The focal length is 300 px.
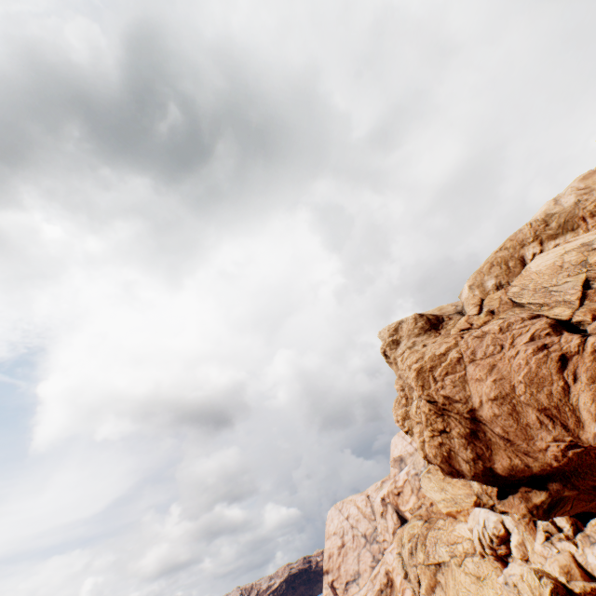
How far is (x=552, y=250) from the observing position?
3066 cm

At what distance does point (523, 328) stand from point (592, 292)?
5998mm

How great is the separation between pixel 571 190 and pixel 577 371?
24.3m

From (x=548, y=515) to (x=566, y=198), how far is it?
102 feet

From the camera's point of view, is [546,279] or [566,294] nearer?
[566,294]

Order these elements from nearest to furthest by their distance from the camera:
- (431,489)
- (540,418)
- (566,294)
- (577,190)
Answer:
(540,418), (566,294), (577,190), (431,489)

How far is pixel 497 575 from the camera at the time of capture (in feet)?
187

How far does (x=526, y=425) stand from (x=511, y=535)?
49.7 m

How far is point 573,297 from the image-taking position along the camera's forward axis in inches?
952

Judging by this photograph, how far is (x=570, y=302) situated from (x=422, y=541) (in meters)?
76.7

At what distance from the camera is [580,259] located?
2598 centimetres

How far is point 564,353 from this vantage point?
827 inches

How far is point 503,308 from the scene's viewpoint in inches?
1261

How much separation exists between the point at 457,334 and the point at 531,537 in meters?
42.8

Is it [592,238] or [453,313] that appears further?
[453,313]

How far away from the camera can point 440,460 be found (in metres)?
28.3

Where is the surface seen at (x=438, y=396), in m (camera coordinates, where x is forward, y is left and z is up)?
(27.73, -13.04, -9.14)

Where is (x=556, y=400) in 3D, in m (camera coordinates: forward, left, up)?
(20.81, -18.05, -7.19)

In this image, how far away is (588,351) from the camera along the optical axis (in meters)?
20.2

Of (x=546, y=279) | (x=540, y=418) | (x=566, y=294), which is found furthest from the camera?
(x=546, y=279)

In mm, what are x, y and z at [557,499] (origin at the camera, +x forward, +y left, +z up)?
(23125, -20126, -15646)

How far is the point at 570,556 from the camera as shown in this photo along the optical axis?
141 feet

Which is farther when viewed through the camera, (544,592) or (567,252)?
(544,592)
